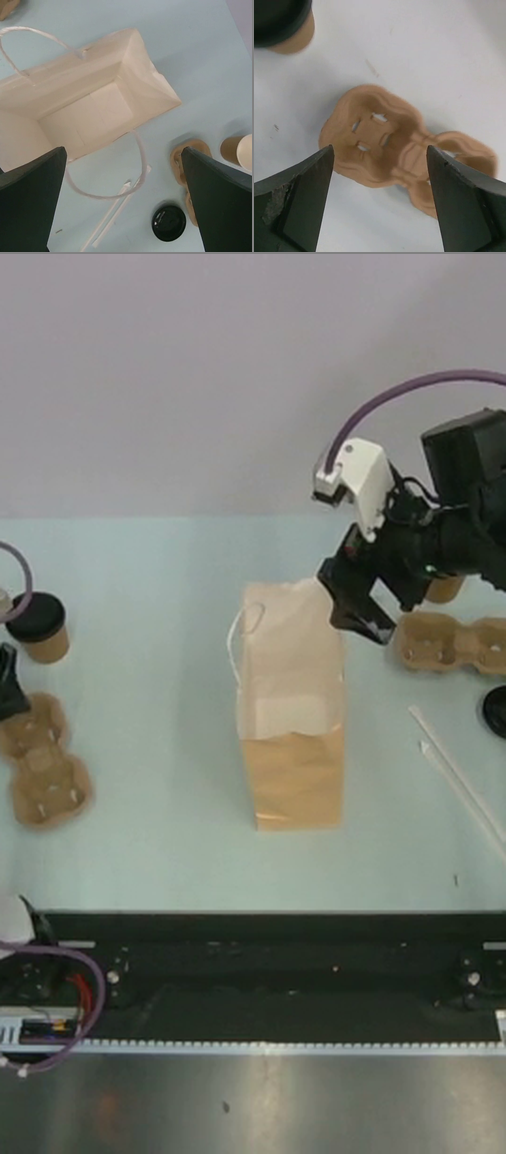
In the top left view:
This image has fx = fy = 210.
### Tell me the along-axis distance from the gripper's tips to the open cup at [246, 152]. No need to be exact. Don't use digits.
one hundred seventy-three millimetres

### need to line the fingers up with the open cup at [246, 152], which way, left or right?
right

